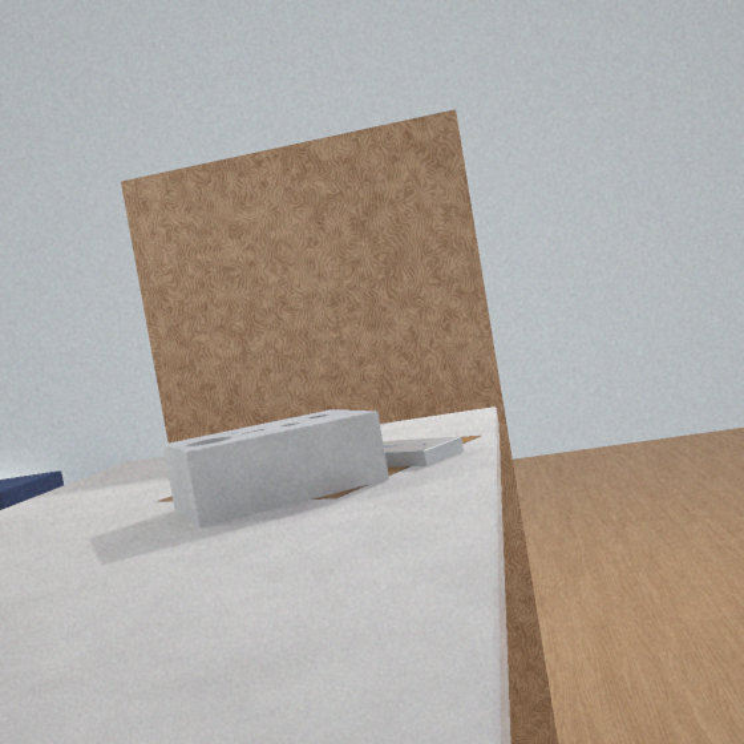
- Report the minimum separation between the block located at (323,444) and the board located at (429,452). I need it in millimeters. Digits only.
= 7
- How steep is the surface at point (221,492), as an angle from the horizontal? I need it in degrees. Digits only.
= 90
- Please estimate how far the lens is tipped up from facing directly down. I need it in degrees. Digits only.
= 88
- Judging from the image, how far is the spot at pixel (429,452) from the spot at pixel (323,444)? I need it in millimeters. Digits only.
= 117
